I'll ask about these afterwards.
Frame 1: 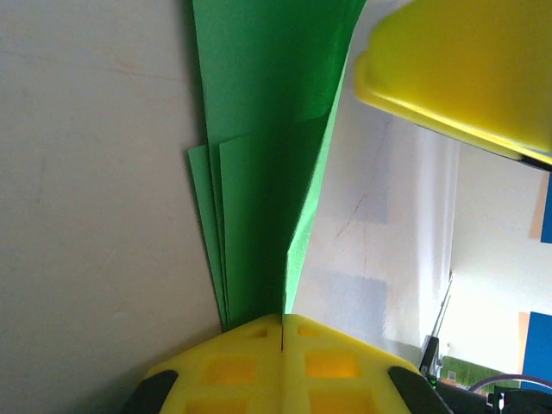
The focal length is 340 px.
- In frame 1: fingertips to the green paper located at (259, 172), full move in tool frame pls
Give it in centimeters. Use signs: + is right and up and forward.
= (-0.6, 4.2, 1.2)
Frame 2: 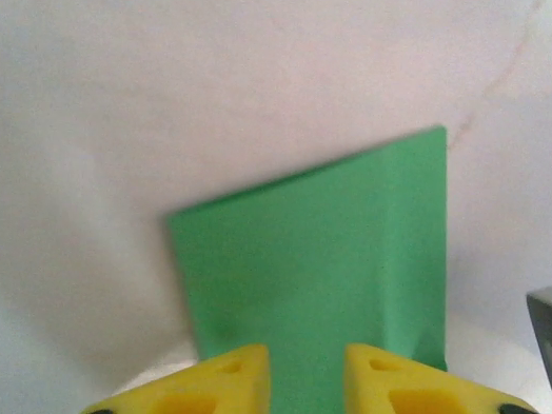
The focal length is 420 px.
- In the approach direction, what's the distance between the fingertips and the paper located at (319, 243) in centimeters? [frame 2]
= 3.3
